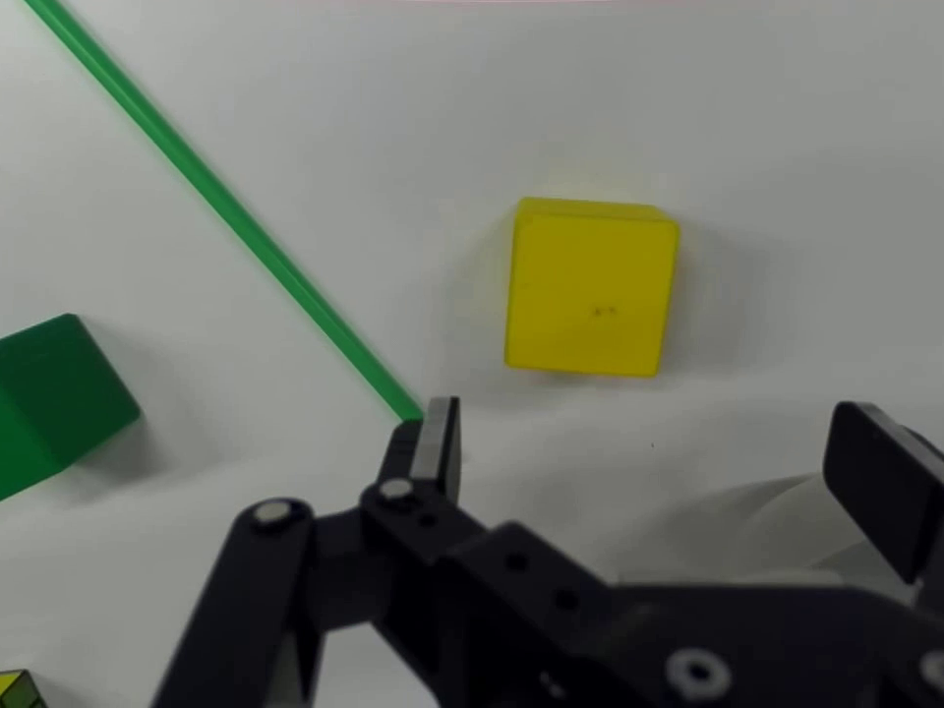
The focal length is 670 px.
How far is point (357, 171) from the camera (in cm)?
24.7
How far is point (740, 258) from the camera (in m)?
0.249
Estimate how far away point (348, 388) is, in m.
0.274
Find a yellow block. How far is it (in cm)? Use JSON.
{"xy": [593, 247], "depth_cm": 20.3}
